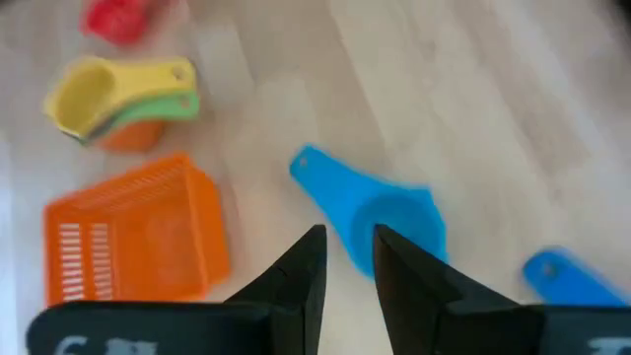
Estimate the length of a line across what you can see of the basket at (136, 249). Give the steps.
Actual size ≈ 15.4 cm
Edges: (45, 232), (222, 226)
Size in the image = √((222 - 45)² + (232 - 226)²) = 177 px
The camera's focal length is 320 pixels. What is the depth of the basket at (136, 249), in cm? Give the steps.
Distance from the camera = focal length × actual size / size in the image = 320 × 15.4 / 177 = 27.8 cm
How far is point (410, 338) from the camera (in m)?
0.072
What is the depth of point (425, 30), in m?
0.273
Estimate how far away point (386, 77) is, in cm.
27.4
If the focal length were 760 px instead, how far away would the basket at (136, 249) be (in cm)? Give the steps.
Distance from the camera = focal length × actual size / size in the image = 760 × 15.4 / 177 = 66.1 cm
